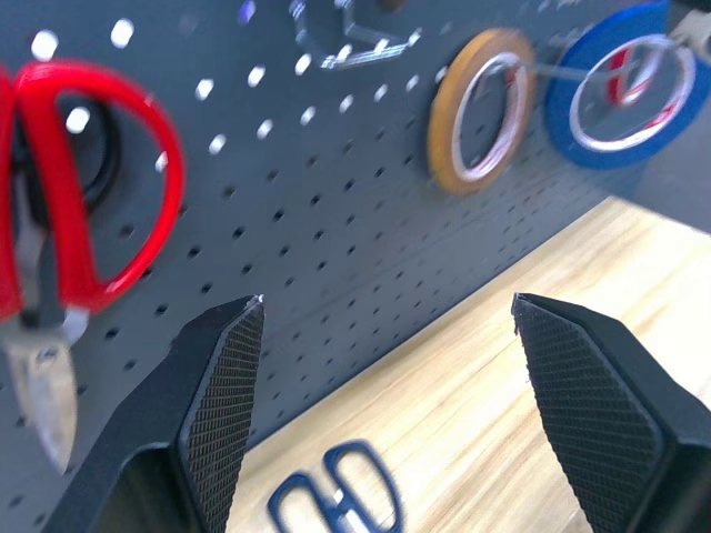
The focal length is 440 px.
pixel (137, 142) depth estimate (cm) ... 16.2
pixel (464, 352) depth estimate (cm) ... 38.6
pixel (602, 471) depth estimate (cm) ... 7.1
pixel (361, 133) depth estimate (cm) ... 23.6
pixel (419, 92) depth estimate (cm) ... 24.8
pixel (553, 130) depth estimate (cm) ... 36.0
